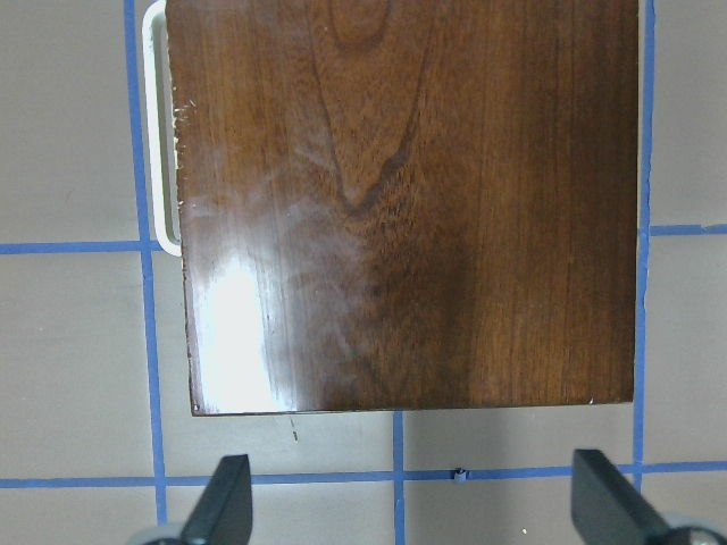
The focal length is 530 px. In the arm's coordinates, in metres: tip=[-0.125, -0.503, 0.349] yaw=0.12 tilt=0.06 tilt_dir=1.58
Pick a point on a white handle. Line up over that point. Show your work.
White handle: pixel (155, 22)
Where the gripper would land: (388, 358)
Offset right in the picture ≈ -0.160 m
Offset up in the picture ≈ 0.231 m
Picture right, in the arm's axes = (cos(yaw), sin(yaw)) = (cos(0.12), sin(0.12)) = (0.993, 0.120)
Picture up, in the arm's axes = (-sin(yaw), cos(yaw)) = (-0.120, 0.993)
Move = offset right × picture right + offset up × picture up = -0.160 × (0.993, 0.120) + 0.231 × (-0.120, 0.993) = (-0.187, 0.210) m
Goal = tip + move = (-0.125, -0.503) + (-0.187, 0.210) = (-0.312, -0.293) m
Length of the move = √((-0.187)² + 0.210²) = 0.281 m
Lined up before moving (within 0.02 m)? 0.281 ≥ 0.02, so no
